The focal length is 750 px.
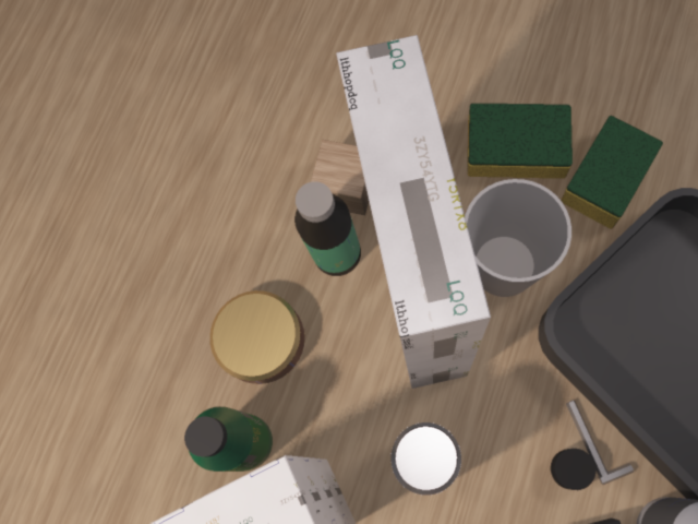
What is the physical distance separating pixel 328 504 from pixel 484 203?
0.281 m

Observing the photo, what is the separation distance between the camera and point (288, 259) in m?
0.749

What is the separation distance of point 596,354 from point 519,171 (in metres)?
0.192

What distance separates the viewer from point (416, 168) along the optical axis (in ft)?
1.495

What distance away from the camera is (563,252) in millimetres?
605

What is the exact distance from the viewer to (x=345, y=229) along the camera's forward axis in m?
0.636

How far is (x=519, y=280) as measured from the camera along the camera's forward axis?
60.2 cm

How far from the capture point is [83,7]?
854 mm

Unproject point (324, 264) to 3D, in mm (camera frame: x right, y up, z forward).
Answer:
(-23, -3, 701)

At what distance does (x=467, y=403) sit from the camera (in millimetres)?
693

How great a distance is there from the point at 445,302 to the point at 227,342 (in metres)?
0.318

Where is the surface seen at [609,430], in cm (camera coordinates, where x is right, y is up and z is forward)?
(23.9, -15.5, 67.2)

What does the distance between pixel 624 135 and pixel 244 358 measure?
16.44 inches

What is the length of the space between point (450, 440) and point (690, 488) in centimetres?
22.6

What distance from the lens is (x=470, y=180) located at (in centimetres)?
75.2

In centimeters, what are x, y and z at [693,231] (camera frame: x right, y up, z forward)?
(33.6, 2.9, 71.0)

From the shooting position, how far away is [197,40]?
828 mm
